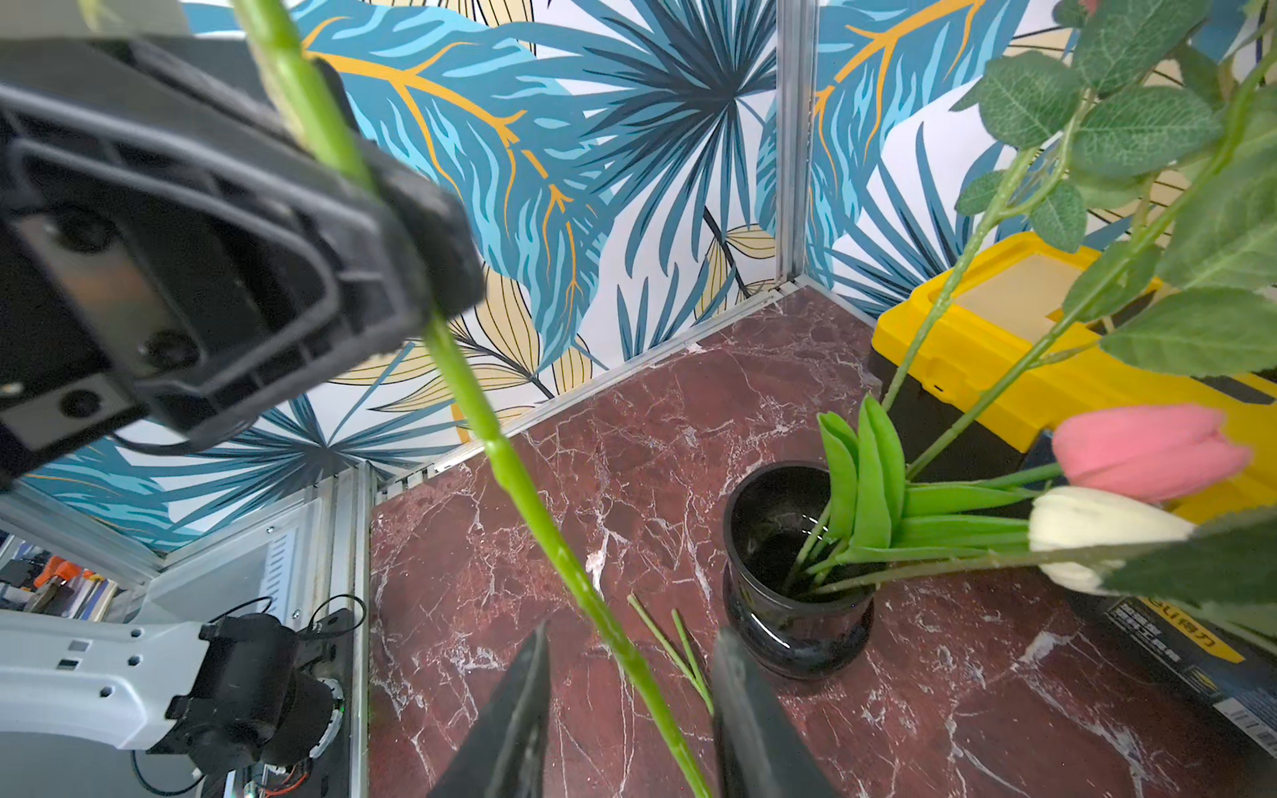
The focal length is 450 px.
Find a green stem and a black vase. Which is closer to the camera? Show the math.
Green stem: at (1088, 555), depth ≈ 14.0 cm
Black vase: at (805, 638), depth ≈ 28.0 cm
Depths: 14.0 < 28.0
Closer to the camera: green stem
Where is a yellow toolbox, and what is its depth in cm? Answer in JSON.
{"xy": [1004, 311], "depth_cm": 34.7}
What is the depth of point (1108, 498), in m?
0.15
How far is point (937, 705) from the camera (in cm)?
34.3
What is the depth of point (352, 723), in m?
0.42
